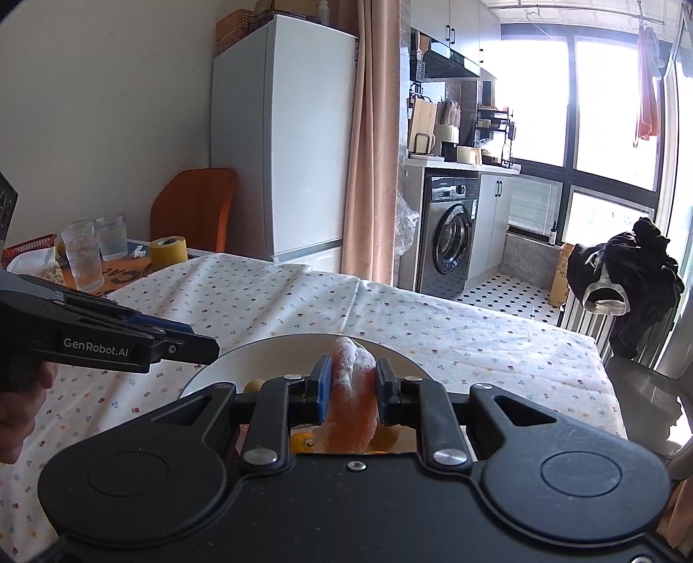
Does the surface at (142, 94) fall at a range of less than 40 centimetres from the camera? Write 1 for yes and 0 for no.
0
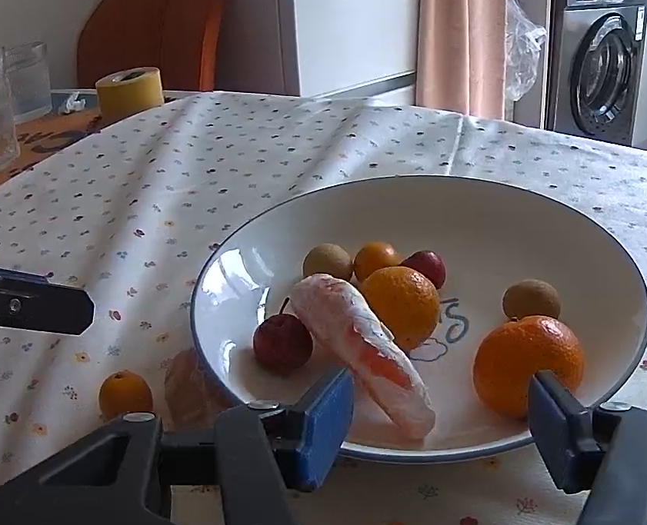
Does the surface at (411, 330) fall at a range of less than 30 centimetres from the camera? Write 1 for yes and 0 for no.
1
